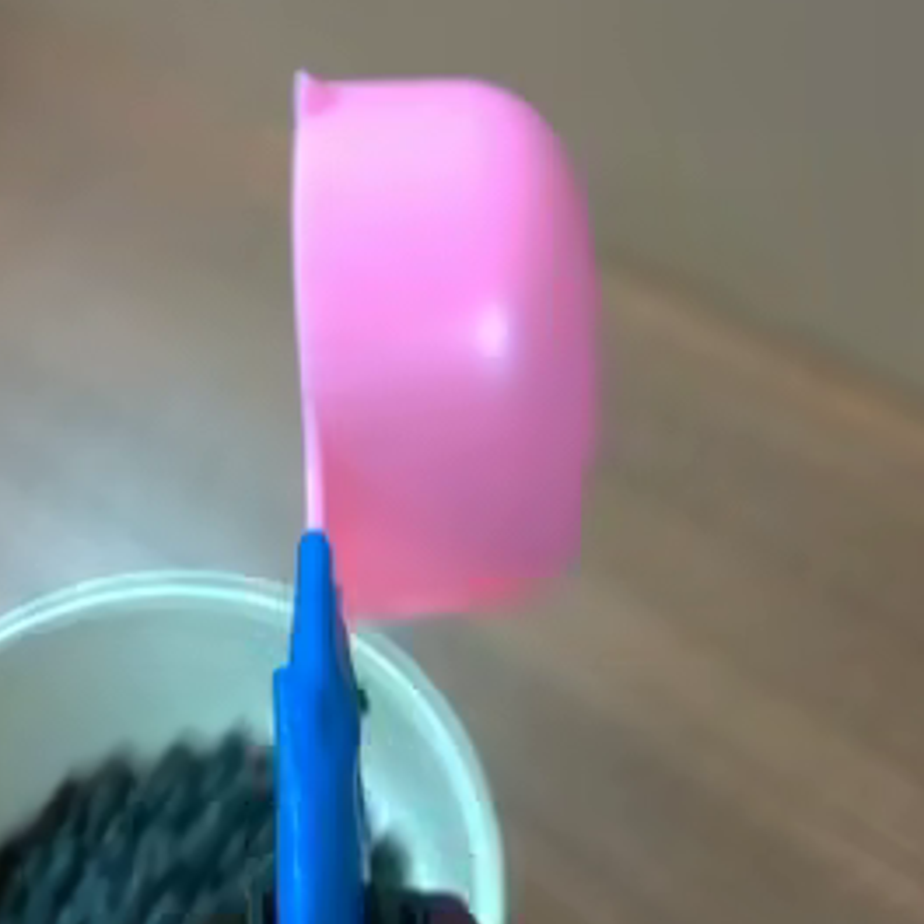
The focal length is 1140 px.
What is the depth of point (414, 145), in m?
0.134
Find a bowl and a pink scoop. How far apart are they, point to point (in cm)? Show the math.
Bowl: at (127, 663), depth ≈ 31.4 cm
Pink scoop: at (446, 271), depth ≈ 12.7 cm
Offset in the image plane ≈ 9.7 cm
Depth offset = 31.4 - 12.7 = 18.7 cm
Total distance = √(offset in the image plane² + depth offset²) = √(9.7² + 18.7²) = 21.1 cm
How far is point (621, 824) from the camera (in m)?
0.353
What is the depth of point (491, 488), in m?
0.131
